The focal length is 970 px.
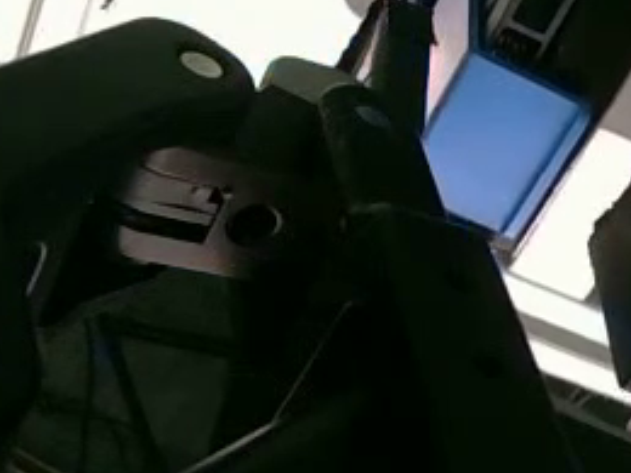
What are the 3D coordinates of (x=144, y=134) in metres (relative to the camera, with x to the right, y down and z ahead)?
(-0.016, -0.010, 0.094)

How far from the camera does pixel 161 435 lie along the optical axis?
150.8cm

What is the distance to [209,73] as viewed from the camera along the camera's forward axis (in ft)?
0.343

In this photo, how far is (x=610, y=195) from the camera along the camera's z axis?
1.075ft

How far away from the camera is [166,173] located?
3.98 inches

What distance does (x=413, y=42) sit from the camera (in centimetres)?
14.1

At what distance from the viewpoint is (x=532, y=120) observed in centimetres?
14.3

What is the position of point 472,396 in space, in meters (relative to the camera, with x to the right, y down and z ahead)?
(0.012, 0.013, 0.076)

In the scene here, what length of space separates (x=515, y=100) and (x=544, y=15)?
0.013 meters

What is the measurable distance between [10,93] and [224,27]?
0.230m

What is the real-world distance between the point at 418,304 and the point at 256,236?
1.21 inches

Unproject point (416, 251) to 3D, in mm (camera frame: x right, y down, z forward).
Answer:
(9, 1, 89)

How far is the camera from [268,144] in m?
0.110

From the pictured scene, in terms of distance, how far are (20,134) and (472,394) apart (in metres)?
0.044

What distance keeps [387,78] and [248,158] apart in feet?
0.102

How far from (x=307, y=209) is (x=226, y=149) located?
11 millimetres

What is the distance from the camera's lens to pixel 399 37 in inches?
5.55

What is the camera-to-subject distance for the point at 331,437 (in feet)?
0.260
